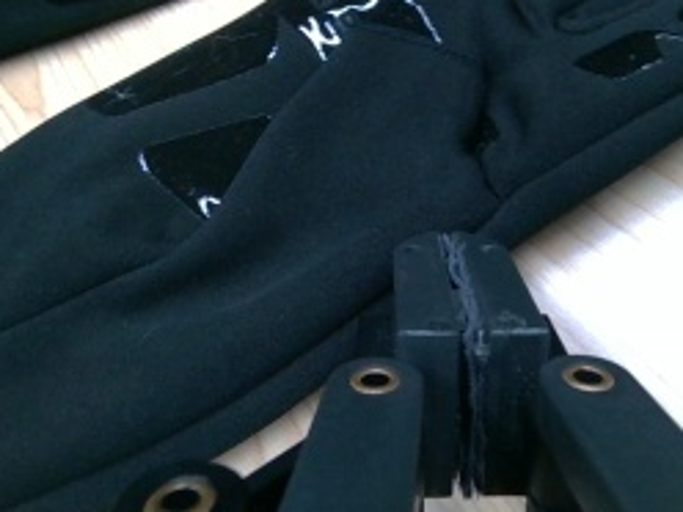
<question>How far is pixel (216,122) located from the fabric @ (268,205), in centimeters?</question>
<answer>2.5 cm</answer>
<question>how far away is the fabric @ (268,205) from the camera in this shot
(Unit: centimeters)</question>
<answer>11.0 cm</answer>
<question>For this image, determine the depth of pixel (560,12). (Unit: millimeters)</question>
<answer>122 mm</answer>
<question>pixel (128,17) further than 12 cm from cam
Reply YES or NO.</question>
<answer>YES</answer>
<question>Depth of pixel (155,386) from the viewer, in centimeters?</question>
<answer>10.1 cm</answer>
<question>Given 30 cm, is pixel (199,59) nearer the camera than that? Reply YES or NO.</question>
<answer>YES</answer>
